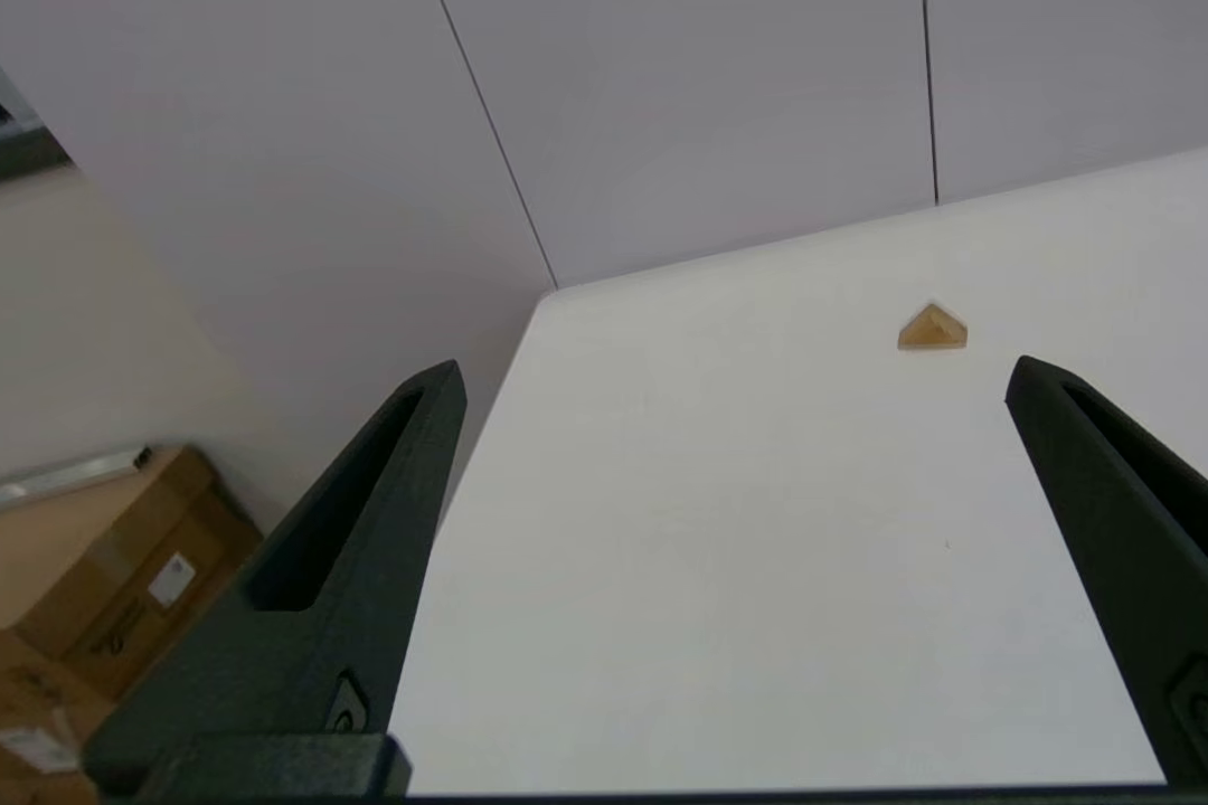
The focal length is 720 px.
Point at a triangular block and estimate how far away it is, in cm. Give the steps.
Location: (933, 328)
Edge pixels: (904, 327), (963, 325)
Size in pixels = √((963 - 904)² + (327 - 325)²) = 59 px
Actual size ≈ 4.1 cm
Distance from the camera = focal length · actual size / size in pixels = 720 · 4.1 / 59 = 50.0 cm
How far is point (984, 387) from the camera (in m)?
0.47
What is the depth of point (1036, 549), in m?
0.36
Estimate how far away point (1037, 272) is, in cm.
56.9
